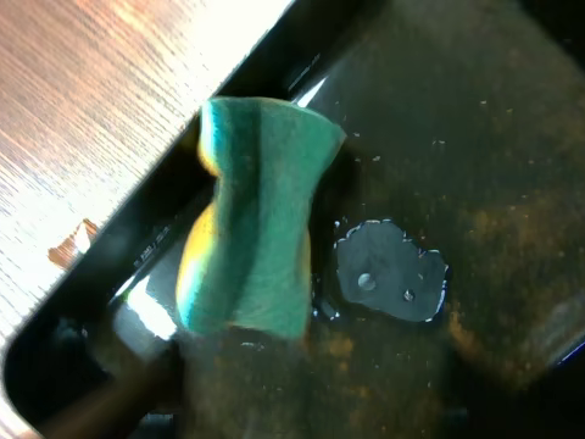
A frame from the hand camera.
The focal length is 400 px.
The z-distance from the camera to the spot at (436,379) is 17.8 cm.
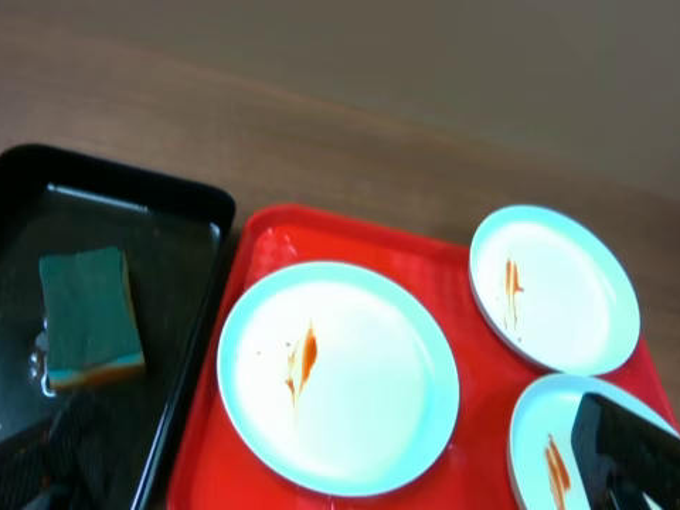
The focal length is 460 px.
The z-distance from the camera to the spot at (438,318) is 42.3 cm.
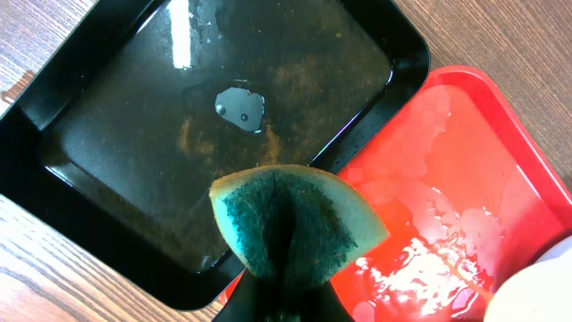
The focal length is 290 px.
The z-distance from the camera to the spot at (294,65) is 23.2 cm.
